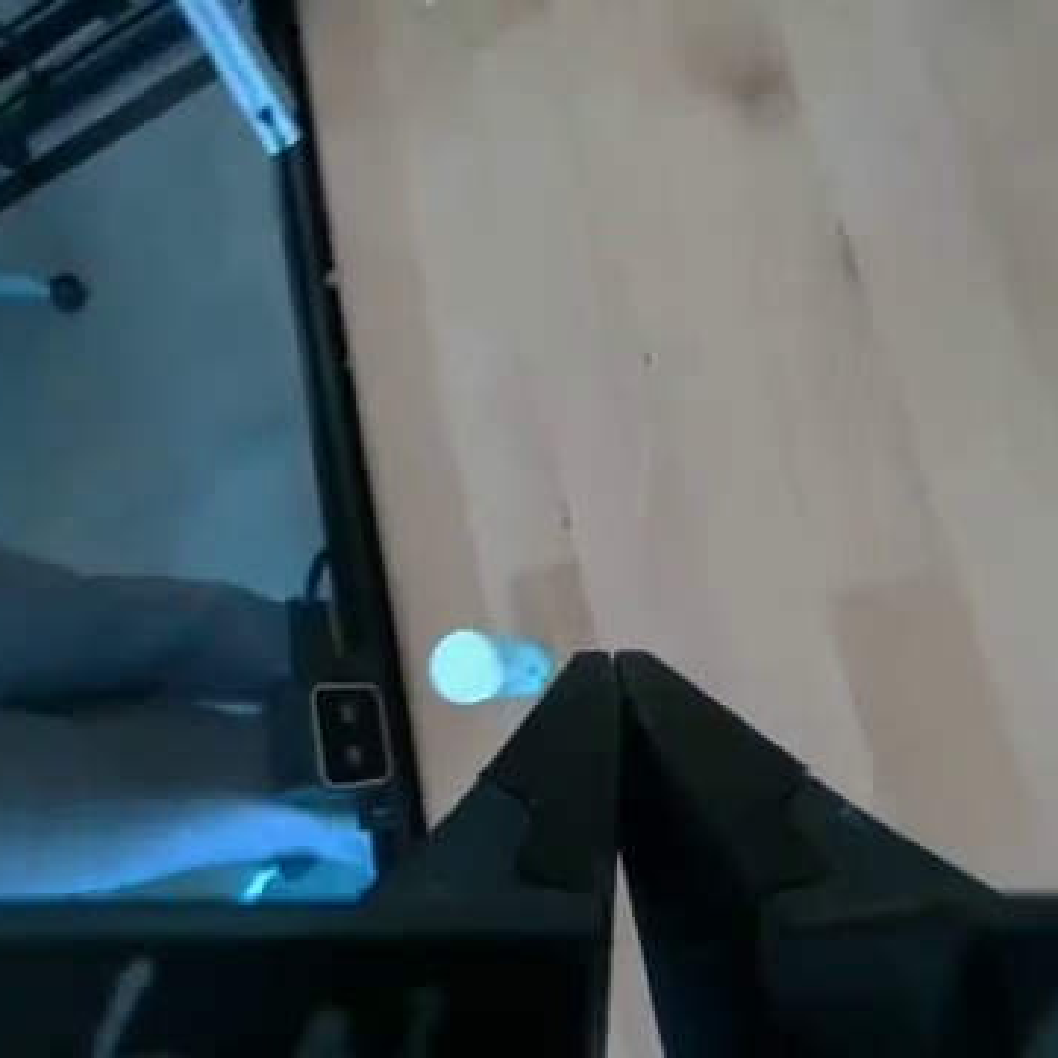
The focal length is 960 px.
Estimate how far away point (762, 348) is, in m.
0.38
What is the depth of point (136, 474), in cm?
166.5
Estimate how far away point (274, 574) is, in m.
1.49
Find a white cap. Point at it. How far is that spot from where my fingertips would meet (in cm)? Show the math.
Where the fingertips would meet: at (628, 688), depth: about 10.9 cm
White cap: at (468, 665), depth: about 35.2 cm
Ahead = object depth - fingertip depth = 35.2 - 10.9 = 24.3 cm
Right of the fingertips: about -3.5 cm
Down from the fingertips: about 3.3 cm
Straight-line distance = sqrt(ahead^2 + right^2 + down^2) = sqrt(24.3^2 + (-3.5)^2 + 3.3^2) = 24.8 cm
